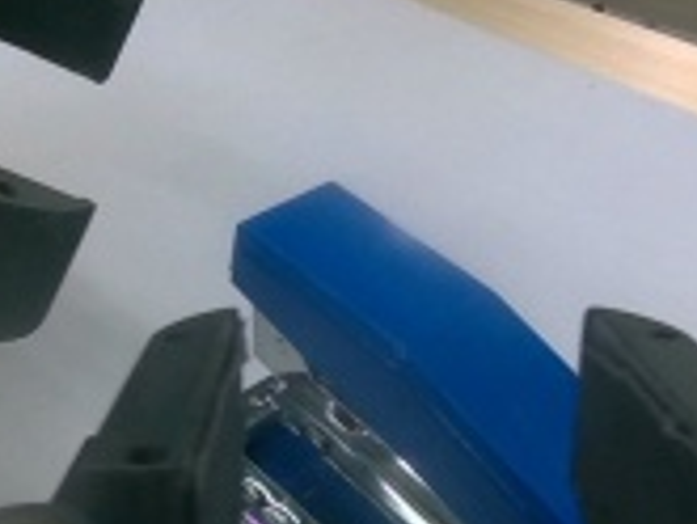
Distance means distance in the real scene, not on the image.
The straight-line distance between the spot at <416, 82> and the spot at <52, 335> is 169 mm.
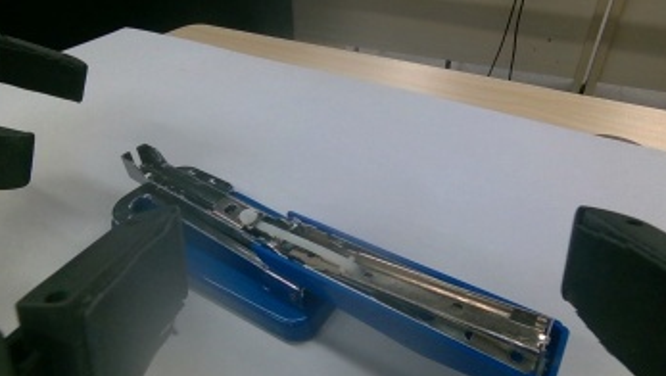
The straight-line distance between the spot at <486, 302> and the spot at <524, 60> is 1376 mm.
